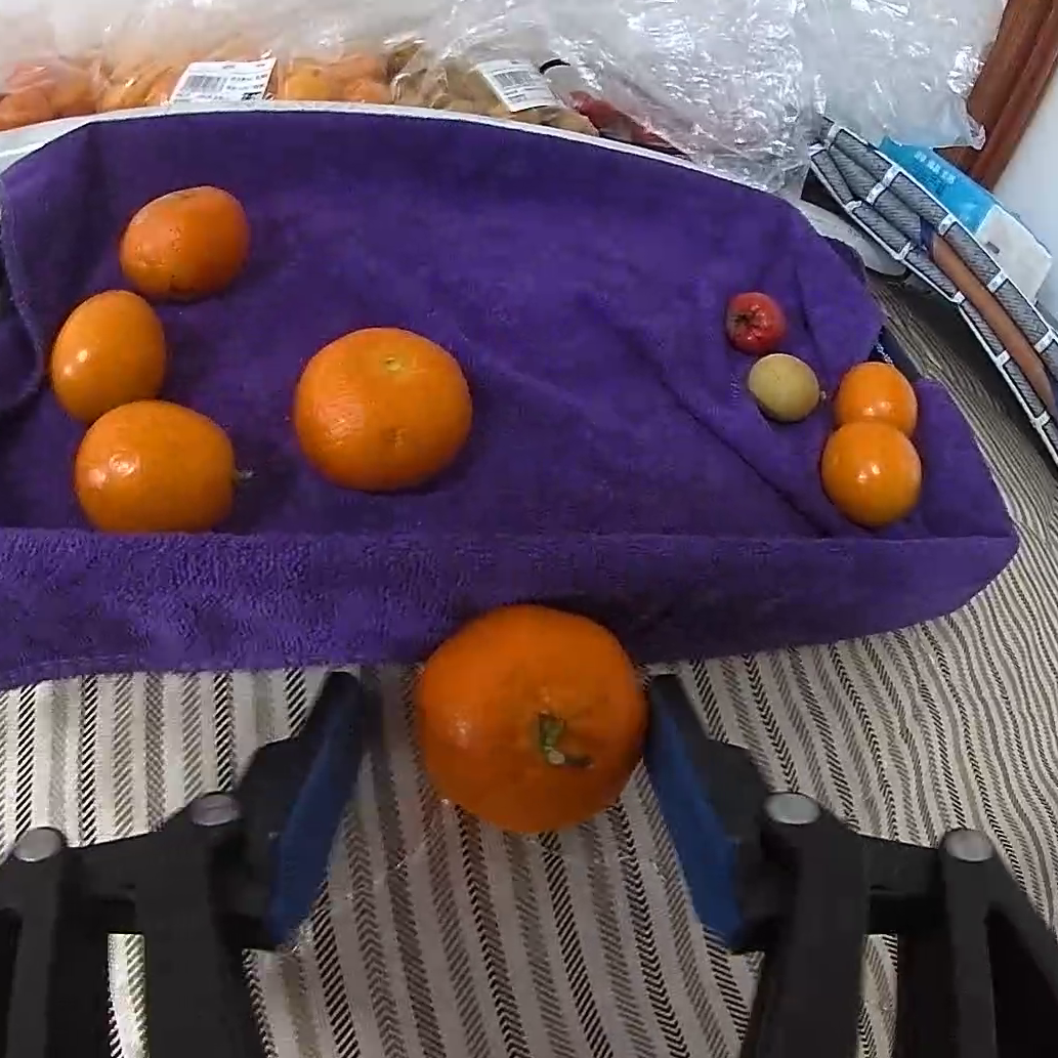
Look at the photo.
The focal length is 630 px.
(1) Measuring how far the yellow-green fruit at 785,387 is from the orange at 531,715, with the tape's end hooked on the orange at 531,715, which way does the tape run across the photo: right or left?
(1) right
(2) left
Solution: (1)
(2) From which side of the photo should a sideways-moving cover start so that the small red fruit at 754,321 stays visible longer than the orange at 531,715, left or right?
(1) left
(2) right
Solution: (1)
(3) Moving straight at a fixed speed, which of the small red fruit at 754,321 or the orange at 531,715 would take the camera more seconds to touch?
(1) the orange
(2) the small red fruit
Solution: (2)
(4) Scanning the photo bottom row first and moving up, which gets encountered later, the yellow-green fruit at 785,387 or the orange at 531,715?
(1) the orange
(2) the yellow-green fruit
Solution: (2)
